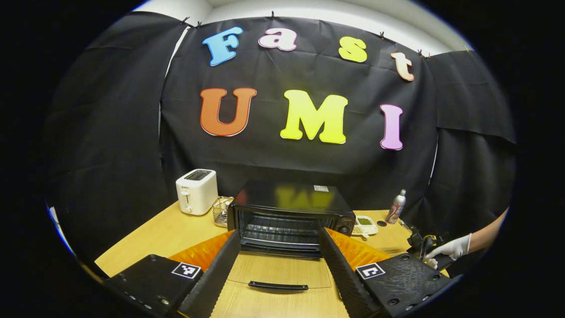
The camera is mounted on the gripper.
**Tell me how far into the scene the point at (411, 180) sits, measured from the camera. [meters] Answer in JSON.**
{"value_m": 0.747}

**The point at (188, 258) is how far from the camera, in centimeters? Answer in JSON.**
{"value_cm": 7.6}

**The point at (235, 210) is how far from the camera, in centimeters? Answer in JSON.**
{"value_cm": 35.6}

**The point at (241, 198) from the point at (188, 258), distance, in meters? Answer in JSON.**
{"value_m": 0.318}

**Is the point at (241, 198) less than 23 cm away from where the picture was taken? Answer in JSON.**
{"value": false}

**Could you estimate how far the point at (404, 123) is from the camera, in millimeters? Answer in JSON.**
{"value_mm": 705}

